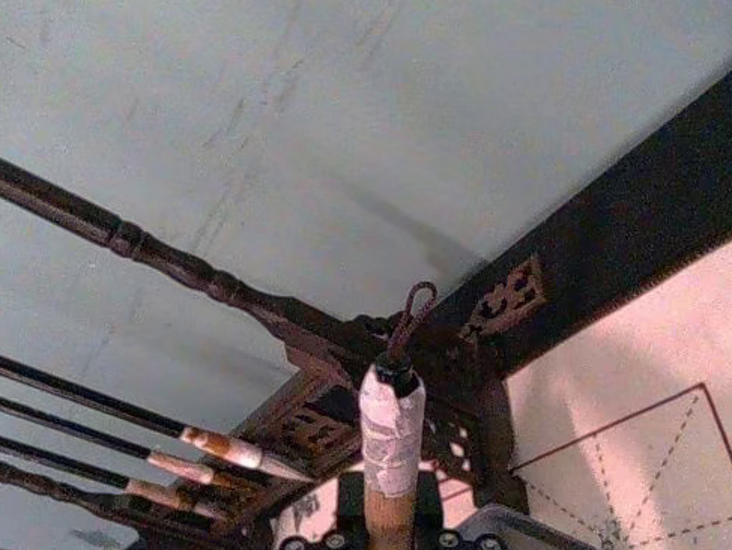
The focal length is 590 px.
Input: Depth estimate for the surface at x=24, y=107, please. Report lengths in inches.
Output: 12.7
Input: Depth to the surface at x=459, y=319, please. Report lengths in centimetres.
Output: 38.7
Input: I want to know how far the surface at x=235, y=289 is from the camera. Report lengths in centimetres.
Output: 24.0
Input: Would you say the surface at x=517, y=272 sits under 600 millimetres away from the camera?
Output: yes
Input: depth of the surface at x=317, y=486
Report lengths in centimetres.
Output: 43.6
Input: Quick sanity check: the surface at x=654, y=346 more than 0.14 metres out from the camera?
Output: yes
